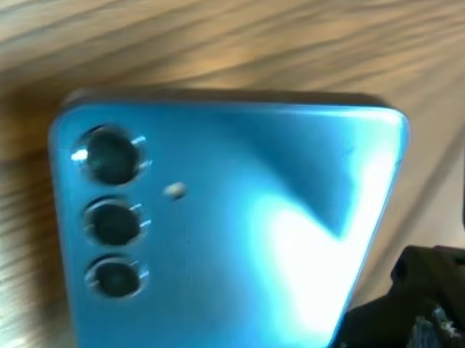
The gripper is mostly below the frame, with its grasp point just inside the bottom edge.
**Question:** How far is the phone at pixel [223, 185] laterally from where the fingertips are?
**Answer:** Close to 0.5 inches to the right.

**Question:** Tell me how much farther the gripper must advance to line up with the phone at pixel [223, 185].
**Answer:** That'd be 0.6 inches.

